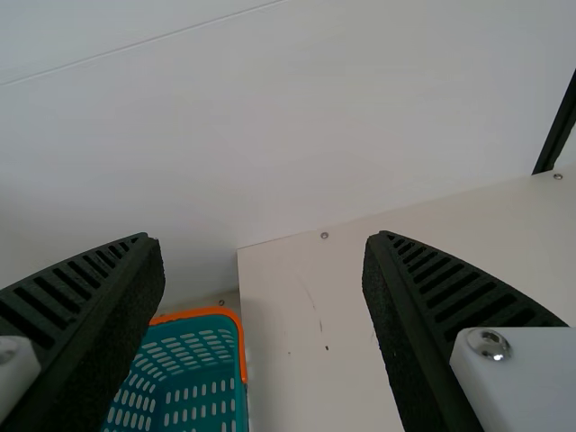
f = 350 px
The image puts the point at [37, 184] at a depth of fifty-two centimetres.
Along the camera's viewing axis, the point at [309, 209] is sixty-four centimetres out.
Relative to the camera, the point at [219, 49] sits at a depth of forty-two centimetres.
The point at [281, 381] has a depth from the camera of fifty-one centimetres.
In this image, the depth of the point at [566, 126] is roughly fifty-nine centimetres.
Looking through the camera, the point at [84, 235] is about sixty centimetres away.
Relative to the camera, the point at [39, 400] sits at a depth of six centimetres.
